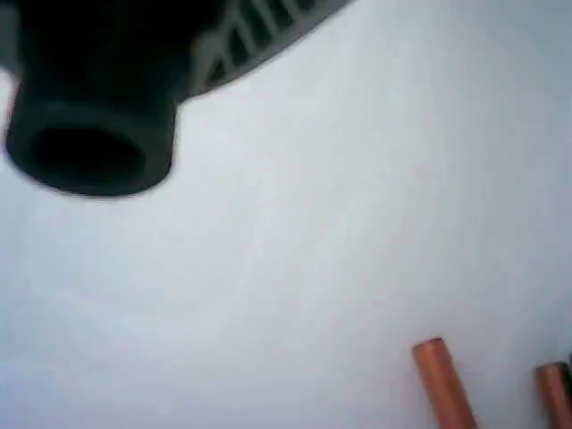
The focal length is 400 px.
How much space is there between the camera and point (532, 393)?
26.6 centimetres

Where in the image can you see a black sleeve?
(89,134)

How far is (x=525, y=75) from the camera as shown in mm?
228

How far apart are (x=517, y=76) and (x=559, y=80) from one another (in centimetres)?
2.4

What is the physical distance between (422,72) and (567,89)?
84 millimetres

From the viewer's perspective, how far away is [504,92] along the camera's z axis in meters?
0.23

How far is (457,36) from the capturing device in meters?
0.22

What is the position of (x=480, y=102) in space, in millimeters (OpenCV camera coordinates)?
(113, -60, 231)

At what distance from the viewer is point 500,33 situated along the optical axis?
0.733 feet

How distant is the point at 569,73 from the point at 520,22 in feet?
0.13

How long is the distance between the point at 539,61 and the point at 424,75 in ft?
0.21

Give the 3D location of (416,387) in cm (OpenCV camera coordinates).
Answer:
(8.7, 11.6, 26.3)

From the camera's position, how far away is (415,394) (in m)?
0.26

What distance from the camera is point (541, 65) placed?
227 millimetres

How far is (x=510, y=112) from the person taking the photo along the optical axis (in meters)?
0.23
